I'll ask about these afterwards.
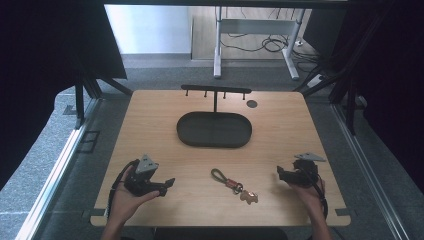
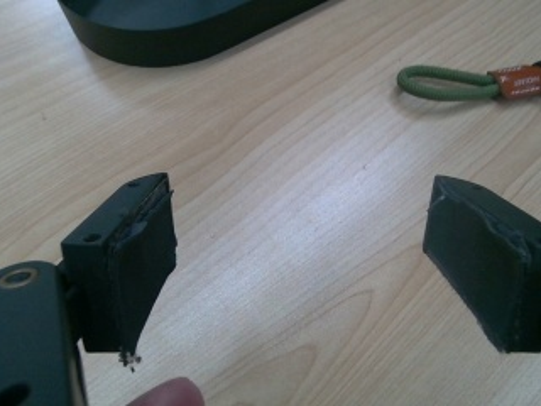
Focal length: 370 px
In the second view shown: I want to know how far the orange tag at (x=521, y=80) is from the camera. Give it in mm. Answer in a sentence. The z-distance from the camera to the orange tag at (x=521, y=80) is 234 millimeters.
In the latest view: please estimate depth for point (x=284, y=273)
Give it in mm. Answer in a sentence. From where the picture was taken, point (x=284, y=273) is about 187 millimeters away.
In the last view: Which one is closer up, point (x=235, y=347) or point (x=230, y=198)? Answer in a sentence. Out of point (x=235, y=347) and point (x=230, y=198), closest to the camera is point (x=235, y=347).
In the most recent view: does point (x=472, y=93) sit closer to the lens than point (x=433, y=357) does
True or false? False
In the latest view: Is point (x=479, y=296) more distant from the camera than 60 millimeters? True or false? True
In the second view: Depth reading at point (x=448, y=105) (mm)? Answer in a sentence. The photo places point (x=448, y=105) at a depth of 239 millimeters.
